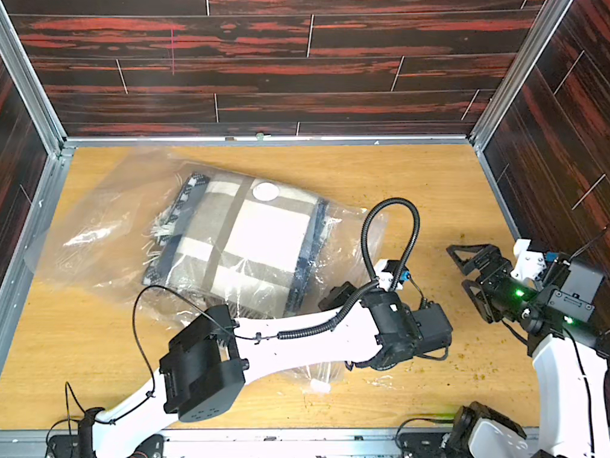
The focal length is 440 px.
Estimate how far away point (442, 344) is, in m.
0.621
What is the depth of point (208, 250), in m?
0.852
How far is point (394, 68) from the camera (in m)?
1.068
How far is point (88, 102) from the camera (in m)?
1.154
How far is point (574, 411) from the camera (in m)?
0.464
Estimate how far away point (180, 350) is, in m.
0.544
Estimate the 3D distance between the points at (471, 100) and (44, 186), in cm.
115.9
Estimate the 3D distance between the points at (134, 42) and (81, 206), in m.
0.390
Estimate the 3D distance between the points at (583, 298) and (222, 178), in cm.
64.5
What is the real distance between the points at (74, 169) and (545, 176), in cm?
113.6
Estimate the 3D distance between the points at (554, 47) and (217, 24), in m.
0.739
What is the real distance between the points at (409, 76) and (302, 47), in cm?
29.5
